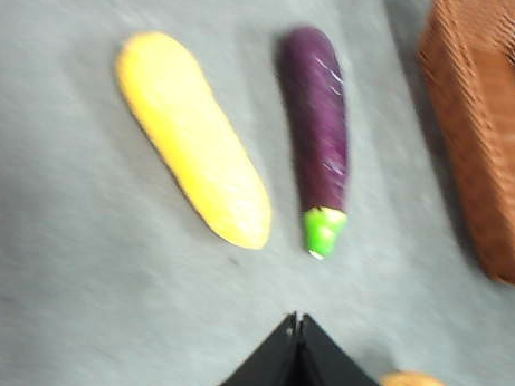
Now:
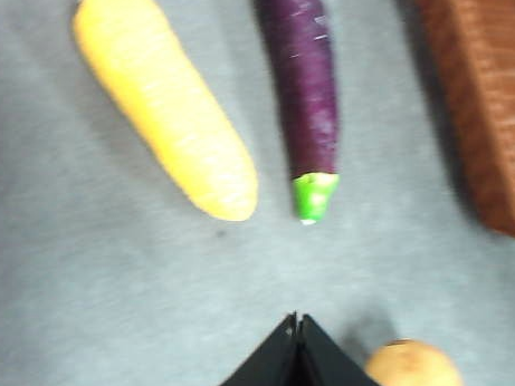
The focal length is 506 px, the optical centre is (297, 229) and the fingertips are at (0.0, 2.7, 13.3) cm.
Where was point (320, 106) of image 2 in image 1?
[332, 150]
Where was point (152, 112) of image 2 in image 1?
[180, 144]
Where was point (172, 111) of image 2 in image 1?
[199, 142]
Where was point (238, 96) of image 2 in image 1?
[257, 141]
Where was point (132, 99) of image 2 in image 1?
[163, 132]
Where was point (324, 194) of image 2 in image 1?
[332, 231]
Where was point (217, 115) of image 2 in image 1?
[238, 151]
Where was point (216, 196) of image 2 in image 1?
[233, 221]
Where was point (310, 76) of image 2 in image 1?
[324, 124]
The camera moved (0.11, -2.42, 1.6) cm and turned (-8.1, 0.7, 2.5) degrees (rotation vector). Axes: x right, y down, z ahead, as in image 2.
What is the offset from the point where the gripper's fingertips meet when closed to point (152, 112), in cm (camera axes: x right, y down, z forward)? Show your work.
In image 1: (180, 144)
Lens distortion: small
Corrected for the turn = (180, 144) rotated by (8.1, -0.7, -2.5) degrees = (164, 73)
Disparity in y = 73 - 112 = -39 px
Pixels from centre = 73 - 229 = -156 px
Depth = (focal length · move down - pixels from centre · move ahead) / disparity = (506 · (-2.42) - (-156) · 1.6) / (-39) = (-1224.52 - (-249.6)) / (-39) = -974.92 / (-39) = 25.0 cm
Right of the camera = (x - centre x) · depth / focal length = (152 - 297) · 25.0 / 506 = -7.2 cm
Down from the camera = (y - centre y) · depth / focal length = (112 - 229) · 25.0 / 506 = -5.8 cm
From the fingertips = (right, down, depth) - fingertips = (-7.2, -5.8, 25.0) - (0.0, 2.7, 13.3) = (-7.2, -8.5, 11.7) cm
Between the fingers? no
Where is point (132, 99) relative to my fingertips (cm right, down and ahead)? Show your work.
In image 1: (163, 132)
Lens distortion: small
Corrected for the turn = (163, 132) rotated by (8.1, -0.7, -2.5) degrees = (145, 61)
Disparity in y = 61 - 99 = -38 px
Pixels from centre = 61 - 229 = -168 px
Depth = (focal length · move down - pixels from centre · move ahead) / disparity = (506 · (-2.42) - (-168) · 1.6) / (-38) = (-1224.52 - (-268.8)) / (-38) = -955.72 / (-38) = 25.2 cm
Right of the camera = (x - centre x) · depth / focal length = (132 - 297) · 25.2 / 506 = -8.2 cm
Down from the camera = (y - centre y) · depth / focal length = (99 - 229) · 25.2 / 506 = -6.5 cm
From the fingertips = (right, down, depth) - fingertips = (-8.2, -6.5, 25.2) - (0.0, 2.7, 13.3) = (-8.2, -9.2, 11.9) cm
Between the fingers? no
